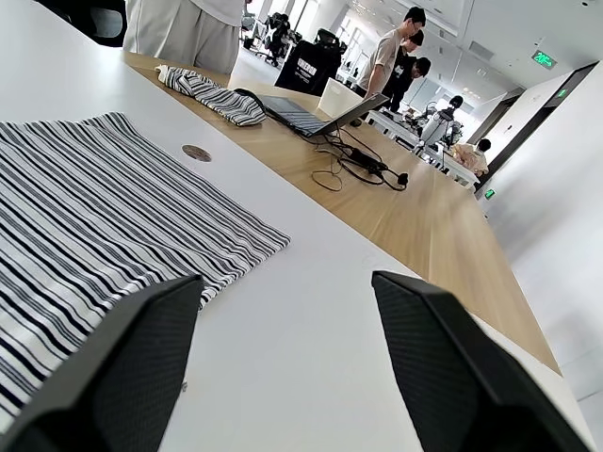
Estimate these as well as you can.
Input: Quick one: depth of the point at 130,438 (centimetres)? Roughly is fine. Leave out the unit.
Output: 6
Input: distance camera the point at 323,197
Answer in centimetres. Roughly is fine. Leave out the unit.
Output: 55
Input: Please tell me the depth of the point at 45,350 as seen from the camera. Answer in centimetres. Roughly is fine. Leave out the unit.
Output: 18
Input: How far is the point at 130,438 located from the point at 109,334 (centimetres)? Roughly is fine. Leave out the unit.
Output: 2
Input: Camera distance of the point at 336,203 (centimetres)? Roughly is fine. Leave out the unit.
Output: 55
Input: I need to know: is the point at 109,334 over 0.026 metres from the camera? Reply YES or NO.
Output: YES
